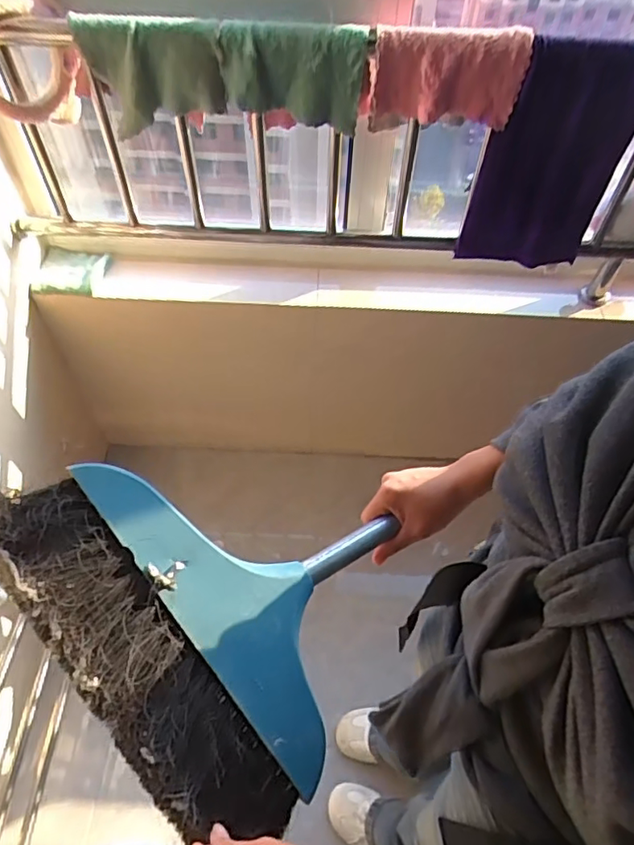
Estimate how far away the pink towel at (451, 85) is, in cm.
82.6
